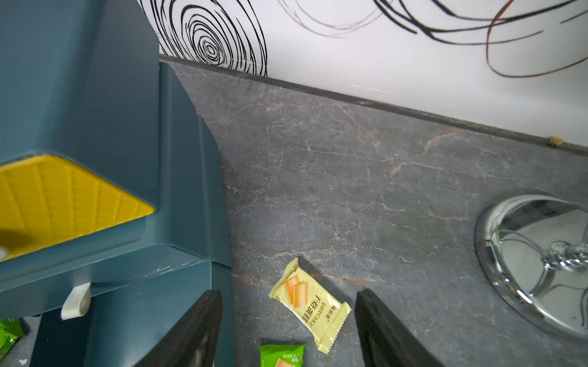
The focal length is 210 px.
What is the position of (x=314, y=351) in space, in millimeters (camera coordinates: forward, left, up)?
(230, -30, -177)

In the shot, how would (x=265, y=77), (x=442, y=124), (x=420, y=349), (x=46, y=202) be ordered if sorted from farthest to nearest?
1. (x=265, y=77)
2. (x=442, y=124)
3. (x=46, y=202)
4. (x=420, y=349)

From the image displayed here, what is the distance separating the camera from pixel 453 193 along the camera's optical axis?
0.947 feet

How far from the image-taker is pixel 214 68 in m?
0.490

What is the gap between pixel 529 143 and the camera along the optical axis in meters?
0.317

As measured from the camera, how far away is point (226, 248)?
264 mm

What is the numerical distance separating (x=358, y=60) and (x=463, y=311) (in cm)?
36.8

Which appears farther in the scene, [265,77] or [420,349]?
[265,77]

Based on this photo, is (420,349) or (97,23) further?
(97,23)

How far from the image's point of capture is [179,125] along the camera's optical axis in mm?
219

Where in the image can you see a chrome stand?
(540, 264)

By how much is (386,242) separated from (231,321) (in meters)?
0.214

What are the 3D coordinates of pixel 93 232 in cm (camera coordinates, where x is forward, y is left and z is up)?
(14.9, 14.1, -3.4)

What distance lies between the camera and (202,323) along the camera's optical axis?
76 mm

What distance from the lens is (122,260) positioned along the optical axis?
0.489ft

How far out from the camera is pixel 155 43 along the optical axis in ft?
0.713

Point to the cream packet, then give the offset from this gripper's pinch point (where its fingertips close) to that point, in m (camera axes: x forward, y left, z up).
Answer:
(307, 303), offset (0.142, -0.021, -0.080)

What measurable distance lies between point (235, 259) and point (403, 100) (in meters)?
0.386

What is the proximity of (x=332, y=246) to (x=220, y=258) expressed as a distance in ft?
0.468
